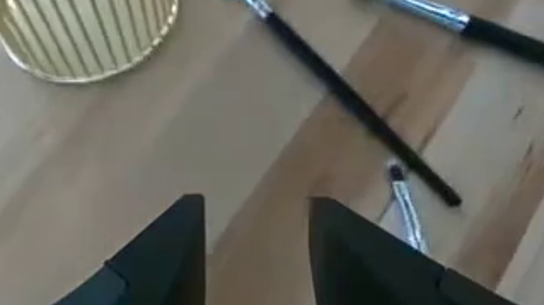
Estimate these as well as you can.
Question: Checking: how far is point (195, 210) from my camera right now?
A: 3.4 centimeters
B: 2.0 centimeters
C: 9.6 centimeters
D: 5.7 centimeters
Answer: C

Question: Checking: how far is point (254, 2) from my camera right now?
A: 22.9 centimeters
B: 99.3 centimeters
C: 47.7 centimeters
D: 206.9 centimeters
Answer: A

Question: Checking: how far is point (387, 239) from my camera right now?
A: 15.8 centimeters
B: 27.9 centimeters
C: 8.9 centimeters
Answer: C

